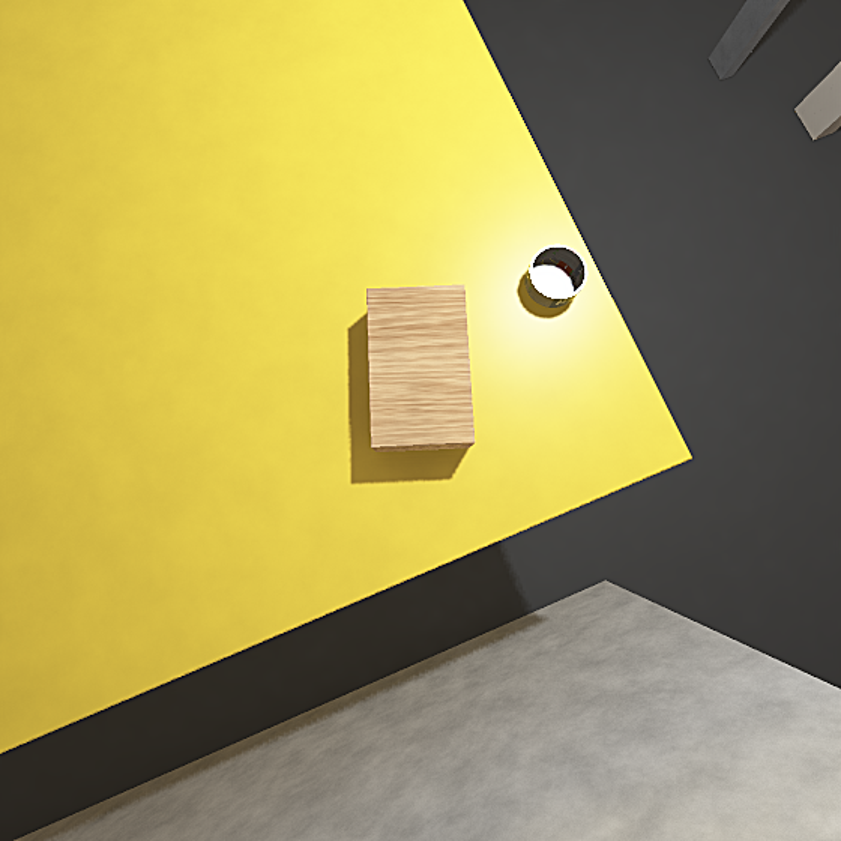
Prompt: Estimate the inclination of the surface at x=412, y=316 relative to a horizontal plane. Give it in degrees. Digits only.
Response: 0

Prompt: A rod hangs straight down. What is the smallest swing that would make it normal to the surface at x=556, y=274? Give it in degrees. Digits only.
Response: 0

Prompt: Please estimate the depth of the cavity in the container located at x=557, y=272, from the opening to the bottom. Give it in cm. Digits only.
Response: 2.9

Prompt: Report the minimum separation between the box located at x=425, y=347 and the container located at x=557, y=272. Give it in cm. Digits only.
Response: 9.0

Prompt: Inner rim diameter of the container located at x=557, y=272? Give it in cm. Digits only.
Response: 6.8

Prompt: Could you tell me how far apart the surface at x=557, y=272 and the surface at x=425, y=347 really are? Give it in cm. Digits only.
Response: 22.5

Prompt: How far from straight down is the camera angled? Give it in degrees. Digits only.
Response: 9

